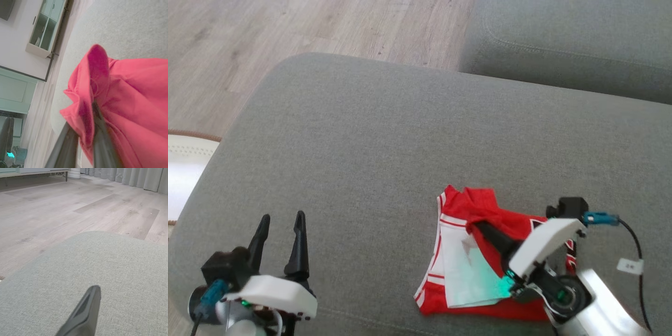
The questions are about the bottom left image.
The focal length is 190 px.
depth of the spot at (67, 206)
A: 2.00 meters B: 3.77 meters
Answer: A
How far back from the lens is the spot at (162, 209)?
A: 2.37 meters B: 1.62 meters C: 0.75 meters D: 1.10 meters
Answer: A
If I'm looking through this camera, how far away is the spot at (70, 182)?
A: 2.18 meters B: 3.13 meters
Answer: B
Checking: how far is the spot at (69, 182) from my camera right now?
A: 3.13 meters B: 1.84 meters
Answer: A
